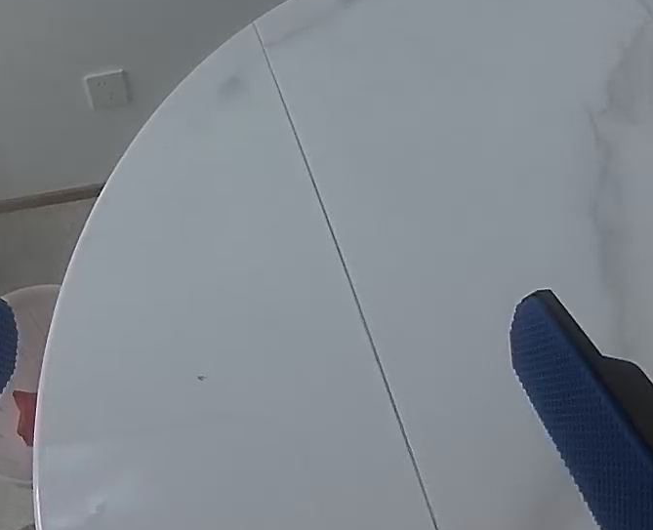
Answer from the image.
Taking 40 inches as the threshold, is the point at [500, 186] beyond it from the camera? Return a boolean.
False
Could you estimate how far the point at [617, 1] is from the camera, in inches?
Approximately 28.2 inches.
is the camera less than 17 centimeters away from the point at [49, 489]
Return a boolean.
False
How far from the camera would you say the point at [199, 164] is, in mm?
502 millimeters from the camera.
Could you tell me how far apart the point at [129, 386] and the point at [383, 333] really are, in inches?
Somewhere around 7.0 inches.
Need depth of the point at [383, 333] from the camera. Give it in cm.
Depth: 43.0 centimeters.
